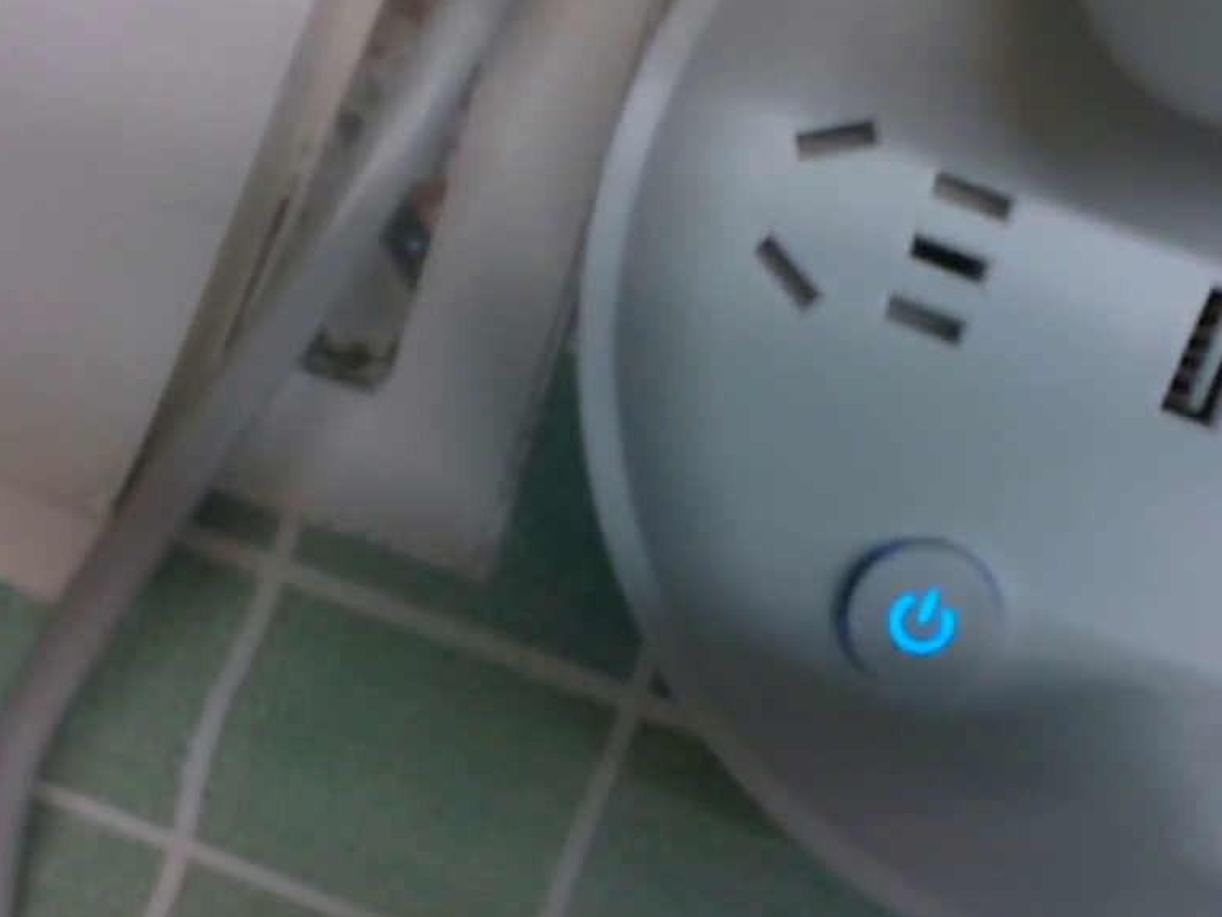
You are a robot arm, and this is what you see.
width of the blue-lit button seen at column 919, row 607? Give it in centimeters. Answer: 1.6cm
Work out how far the blue-lit button seen at column 919, row 607 is from the camera's viewpoint. Give it in centimeters. Answer: 14.3cm
